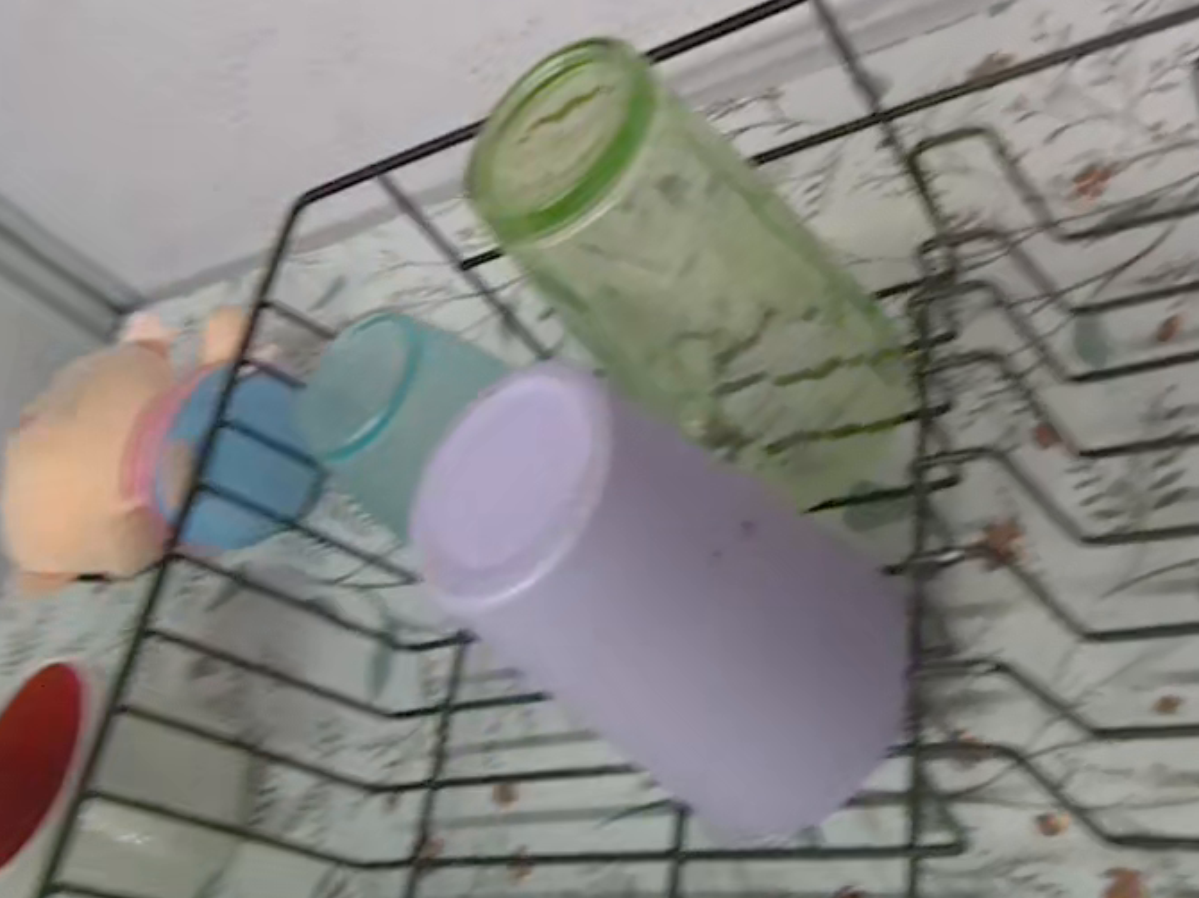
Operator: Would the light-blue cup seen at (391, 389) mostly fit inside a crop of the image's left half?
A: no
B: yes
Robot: B
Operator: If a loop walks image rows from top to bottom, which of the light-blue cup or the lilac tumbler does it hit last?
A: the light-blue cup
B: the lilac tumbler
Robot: B
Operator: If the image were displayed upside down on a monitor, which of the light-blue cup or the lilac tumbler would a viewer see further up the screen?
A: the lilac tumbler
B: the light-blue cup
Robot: A
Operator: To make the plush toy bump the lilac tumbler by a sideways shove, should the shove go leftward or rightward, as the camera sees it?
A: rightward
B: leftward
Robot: A
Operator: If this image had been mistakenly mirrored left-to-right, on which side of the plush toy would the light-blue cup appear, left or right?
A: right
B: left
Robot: B
